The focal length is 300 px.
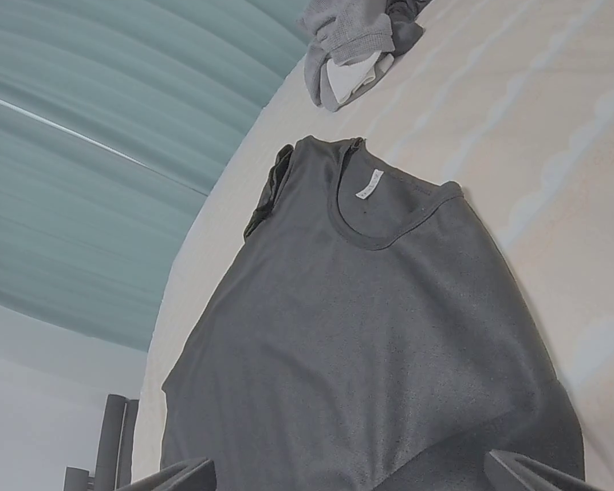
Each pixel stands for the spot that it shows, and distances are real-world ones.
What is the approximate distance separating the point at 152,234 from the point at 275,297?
1.792 metres

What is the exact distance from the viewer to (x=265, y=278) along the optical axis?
14.79 inches

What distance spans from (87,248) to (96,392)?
1109 millimetres

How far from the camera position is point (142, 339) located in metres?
2.278

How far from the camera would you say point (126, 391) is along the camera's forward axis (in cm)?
199.1

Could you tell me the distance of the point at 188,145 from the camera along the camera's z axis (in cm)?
159.3

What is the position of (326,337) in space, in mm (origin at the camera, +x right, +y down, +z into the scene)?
(15, 73, 228)

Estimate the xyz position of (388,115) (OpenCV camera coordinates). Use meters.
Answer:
(0.086, -0.147, 0.318)

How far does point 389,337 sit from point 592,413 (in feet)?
0.395

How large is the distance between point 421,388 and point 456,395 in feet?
0.072

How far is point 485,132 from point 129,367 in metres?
2.763

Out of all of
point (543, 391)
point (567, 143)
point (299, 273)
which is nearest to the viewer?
point (543, 391)

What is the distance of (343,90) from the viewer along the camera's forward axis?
41.5 centimetres

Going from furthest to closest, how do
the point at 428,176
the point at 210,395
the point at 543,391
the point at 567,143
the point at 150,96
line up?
the point at 150,96 > the point at 210,395 > the point at 428,176 > the point at 567,143 > the point at 543,391

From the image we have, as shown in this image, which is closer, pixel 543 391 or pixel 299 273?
pixel 543 391

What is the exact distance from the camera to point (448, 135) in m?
0.223

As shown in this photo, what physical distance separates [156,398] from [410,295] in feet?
2.656

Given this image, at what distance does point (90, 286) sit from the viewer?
193.3cm

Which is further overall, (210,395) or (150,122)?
(150,122)

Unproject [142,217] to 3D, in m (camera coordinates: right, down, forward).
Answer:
(-1.019, -0.206, 1.761)

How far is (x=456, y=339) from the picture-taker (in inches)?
5.26

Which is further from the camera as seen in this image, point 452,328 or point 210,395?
point 210,395

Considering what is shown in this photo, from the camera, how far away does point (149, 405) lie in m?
0.767
